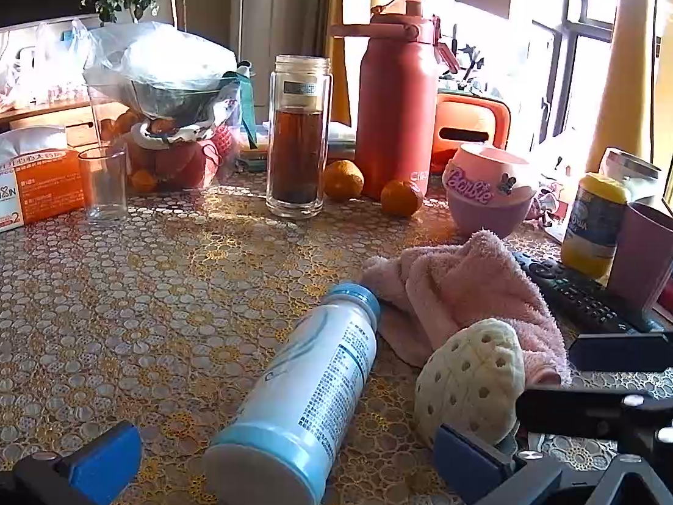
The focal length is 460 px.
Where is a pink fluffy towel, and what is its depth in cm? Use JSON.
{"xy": [433, 292], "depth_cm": 27.7}
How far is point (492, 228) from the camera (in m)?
0.445
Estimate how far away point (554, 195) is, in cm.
56.7
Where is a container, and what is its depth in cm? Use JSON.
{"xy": [270, 463], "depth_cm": 16.8}
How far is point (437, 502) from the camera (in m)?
0.207
